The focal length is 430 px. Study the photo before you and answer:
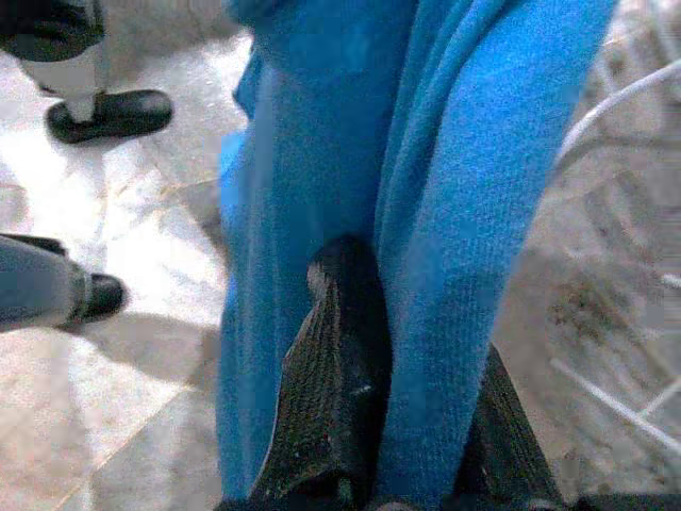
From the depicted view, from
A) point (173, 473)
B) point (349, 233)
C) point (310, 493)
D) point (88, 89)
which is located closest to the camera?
point (310, 493)

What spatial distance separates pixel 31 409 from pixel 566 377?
3.172 feet

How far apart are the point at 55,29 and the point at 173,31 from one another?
0.423 m

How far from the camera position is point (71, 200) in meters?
0.674

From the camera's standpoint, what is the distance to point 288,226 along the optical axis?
0.106 m

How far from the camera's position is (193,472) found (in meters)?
0.648

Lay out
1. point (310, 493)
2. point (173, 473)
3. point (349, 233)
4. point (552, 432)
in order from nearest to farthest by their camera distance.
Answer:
point (310, 493)
point (349, 233)
point (173, 473)
point (552, 432)

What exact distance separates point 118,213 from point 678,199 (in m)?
1.215

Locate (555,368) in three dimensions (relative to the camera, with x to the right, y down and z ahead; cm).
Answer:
(44.8, 24.5, 89.1)

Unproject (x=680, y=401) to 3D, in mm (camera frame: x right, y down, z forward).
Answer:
(777, 345, 981)

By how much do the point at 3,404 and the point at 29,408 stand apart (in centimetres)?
3.3

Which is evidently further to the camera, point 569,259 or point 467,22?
point 569,259

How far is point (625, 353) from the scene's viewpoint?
948mm

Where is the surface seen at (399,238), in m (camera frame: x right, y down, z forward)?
(0.010, -0.002, 0.072)

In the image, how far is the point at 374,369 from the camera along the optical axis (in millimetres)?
61

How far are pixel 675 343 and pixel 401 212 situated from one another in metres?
1.214

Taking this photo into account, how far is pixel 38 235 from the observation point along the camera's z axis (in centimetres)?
65.8

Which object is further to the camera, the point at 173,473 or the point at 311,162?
the point at 173,473

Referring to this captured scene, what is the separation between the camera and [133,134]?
69.3 cm

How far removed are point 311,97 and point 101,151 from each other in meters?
0.723

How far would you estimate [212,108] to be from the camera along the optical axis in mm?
740

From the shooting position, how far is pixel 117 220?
686 mm

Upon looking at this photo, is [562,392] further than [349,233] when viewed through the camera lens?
Yes
